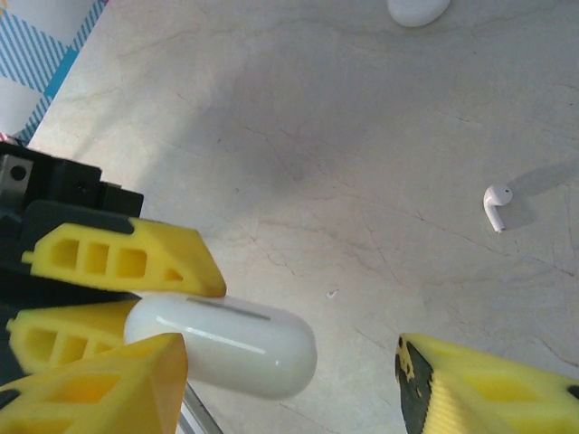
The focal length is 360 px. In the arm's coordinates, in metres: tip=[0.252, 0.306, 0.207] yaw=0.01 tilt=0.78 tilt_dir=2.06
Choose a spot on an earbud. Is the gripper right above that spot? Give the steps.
Earbud: pixel (498, 194)
Going straight down, the gripper lands at: (293, 351)
Gap right in the image ≈ 0.072 m
Gap up in the image ≈ 0.079 m
Image right, in the arm's axes = (cos(yaw), sin(yaw)) = (cos(0.01), sin(0.01)) = (1.000, 0.010)
Image up, in the arm's axes = (-sin(yaw), cos(yaw)) = (-0.010, 1.000)
Move = gap right × image right + gap up × image up = 0.072 × (1.000, 0.010) + 0.079 × (-0.010, 1.000) = (0.071, 0.080) m
Goal = tip + move = (0.252, 0.306) + (0.071, 0.080) = (0.323, 0.386) m
Distance to move = √(0.071² + 0.080²) = 0.107 m
Lined up (within 0.02 m)? 0.107 ≥ 0.02, so no
